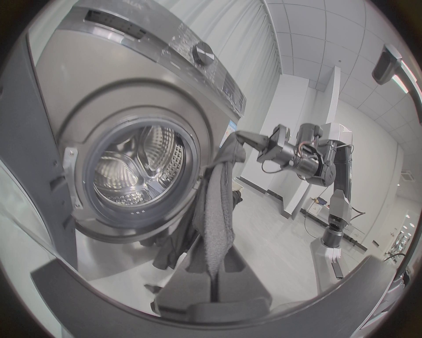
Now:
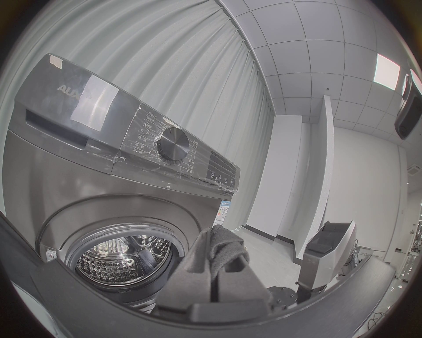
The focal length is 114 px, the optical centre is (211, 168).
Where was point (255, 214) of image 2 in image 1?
[250, 167]
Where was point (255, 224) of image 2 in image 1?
[248, 178]
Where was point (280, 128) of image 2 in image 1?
[284, 87]
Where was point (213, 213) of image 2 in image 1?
[223, 128]
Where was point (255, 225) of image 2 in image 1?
[249, 178]
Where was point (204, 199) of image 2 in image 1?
[218, 110]
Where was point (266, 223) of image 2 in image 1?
[259, 176]
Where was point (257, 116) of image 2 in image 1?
[263, 69]
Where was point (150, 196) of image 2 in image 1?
[181, 91]
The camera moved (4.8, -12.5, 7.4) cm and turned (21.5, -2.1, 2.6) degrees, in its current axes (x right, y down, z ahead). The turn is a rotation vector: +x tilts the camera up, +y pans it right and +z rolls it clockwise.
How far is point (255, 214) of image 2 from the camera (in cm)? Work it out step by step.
In image 1: (250, 167)
Lens distortion: small
Corrected for the turn = (250, 167) rotated by (-21.5, 2.1, -2.6) degrees = (259, 210)
Shift in x = 259 - 255 = 4 px, too small to triangulate
Depth ≈ 230.3 cm
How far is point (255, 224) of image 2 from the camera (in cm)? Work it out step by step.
In image 1: (248, 178)
Lens distortion: too large to triangulate
Depth ≈ 224.3 cm
